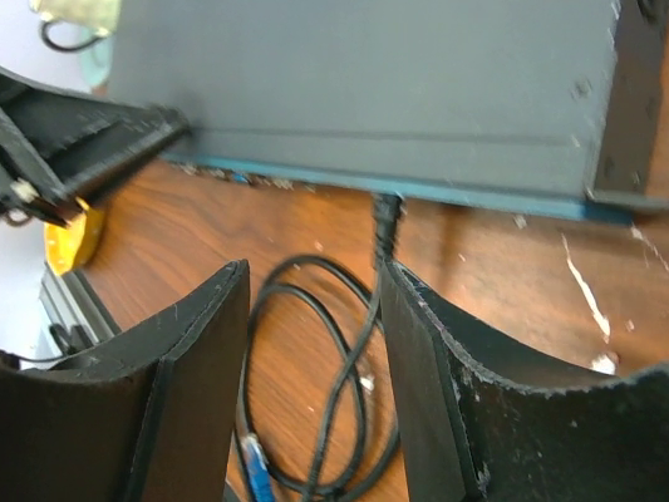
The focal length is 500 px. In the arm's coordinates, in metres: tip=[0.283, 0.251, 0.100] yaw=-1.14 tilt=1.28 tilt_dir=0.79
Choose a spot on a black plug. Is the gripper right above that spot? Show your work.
Black plug: at (387, 218)
Where the gripper would land: (470, 285)
Offset right in the image: about -0.016 m
Offset up in the image: about 0.026 m
Image right, in the arm's axes = (cos(yaw), sin(yaw)) = (cos(-1.14), sin(-1.14)) = (0.418, -0.909)
Image up, in the arm's axes = (-sin(yaw), cos(yaw)) = (0.909, 0.418)
Move = offset right * image right + offset up * image up = -0.016 * (0.418, -0.909) + 0.026 * (0.909, 0.418) = (0.017, 0.025) m
Goal = tip + move = (0.283, 0.251) + (0.017, 0.025) = (0.300, 0.276) m
Length of the move = sqrt(0.017^2 + 0.025^2) = 0.030 m
Lined up (within 0.02 m)? 0.030 >= 0.02, so no
